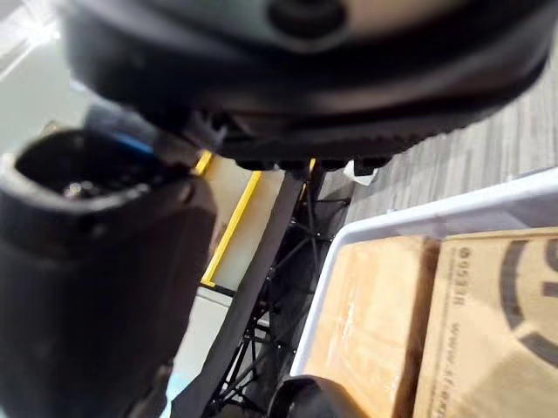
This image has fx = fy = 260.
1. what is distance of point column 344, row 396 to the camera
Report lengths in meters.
0.221 m, roughly.
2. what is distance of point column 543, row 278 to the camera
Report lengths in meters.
0.133 m, roughly.
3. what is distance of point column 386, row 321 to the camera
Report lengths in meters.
0.215 m, roughly.
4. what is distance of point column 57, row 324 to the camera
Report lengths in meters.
0.049 m, roughly.
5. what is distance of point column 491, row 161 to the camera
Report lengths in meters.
0.849 m, roughly.
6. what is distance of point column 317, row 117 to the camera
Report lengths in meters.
0.056 m, roughly.
